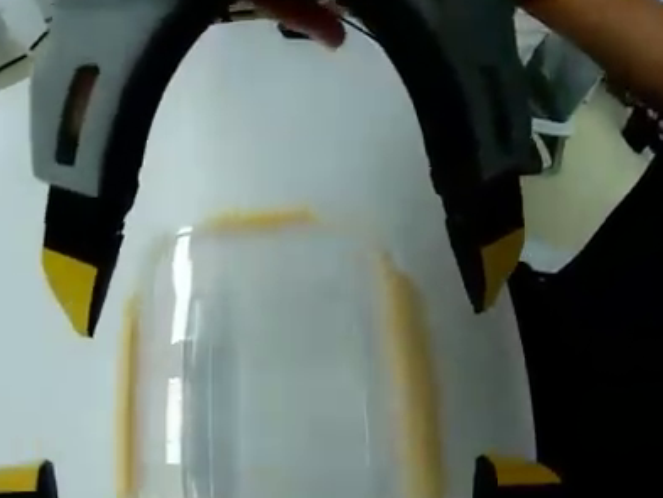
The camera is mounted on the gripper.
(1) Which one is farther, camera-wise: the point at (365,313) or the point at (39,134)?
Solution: Probably the point at (365,313).
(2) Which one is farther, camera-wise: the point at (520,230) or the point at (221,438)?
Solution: Probably the point at (221,438).
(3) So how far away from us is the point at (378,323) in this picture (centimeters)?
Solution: Estimated at 25.1 centimetres.
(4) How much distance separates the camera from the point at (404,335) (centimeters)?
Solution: Around 24.8 centimetres.
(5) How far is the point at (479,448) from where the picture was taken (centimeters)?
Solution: About 20.7 centimetres from the camera.
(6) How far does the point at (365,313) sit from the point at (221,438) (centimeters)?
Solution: Close to 13.2 centimetres.
